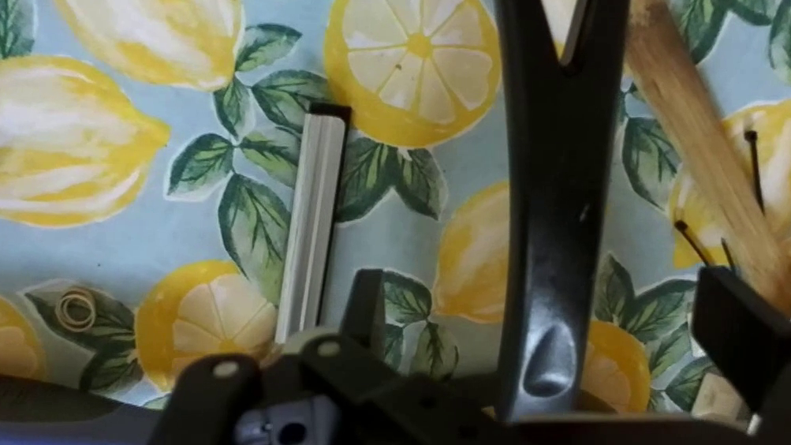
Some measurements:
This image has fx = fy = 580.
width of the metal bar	1.8 cm
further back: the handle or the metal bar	the metal bar
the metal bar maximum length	10.1 cm
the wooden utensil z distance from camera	26.5 cm
